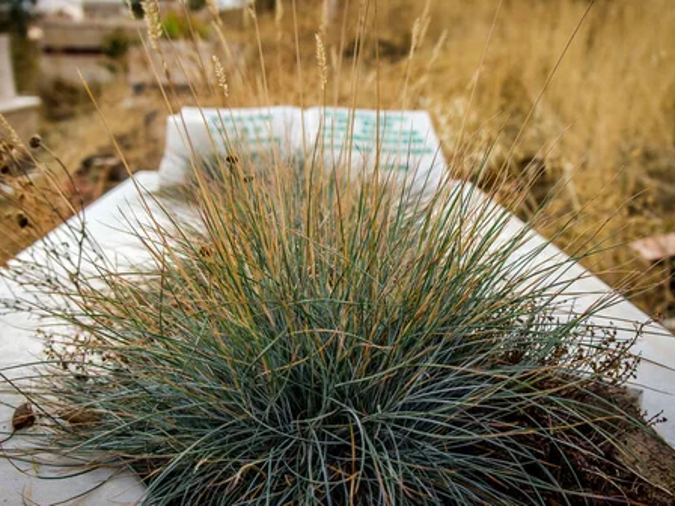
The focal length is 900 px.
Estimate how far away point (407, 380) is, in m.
1.088
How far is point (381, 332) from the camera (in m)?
1.102
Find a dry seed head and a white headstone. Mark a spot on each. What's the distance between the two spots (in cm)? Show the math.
Dry seed head: pixel (321, 62), depth ≈ 106.4 cm
White headstone: pixel (308, 134), depth ≈ 178.8 cm
Offset in the image plane ≈ 2.5 cm
Depth offset = 178.8 − 106.4 = 72.4 cm
Straight-line distance = √(offset in the image plane² + depth offset²) = √(2.5² + 72.4²) = 72.4 cm
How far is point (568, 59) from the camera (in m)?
2.348
